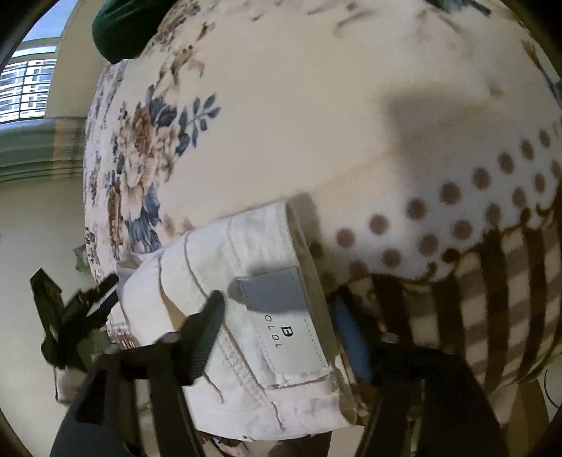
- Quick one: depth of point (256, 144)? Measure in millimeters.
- 146 mm
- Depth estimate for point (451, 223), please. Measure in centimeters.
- 8.4 cm
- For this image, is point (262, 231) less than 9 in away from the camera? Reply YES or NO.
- YES
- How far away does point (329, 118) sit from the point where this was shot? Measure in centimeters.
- 11.4 cm
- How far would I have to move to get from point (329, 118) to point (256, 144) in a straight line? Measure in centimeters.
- 5.7 cm
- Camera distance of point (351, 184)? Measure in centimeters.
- 11.3 cm
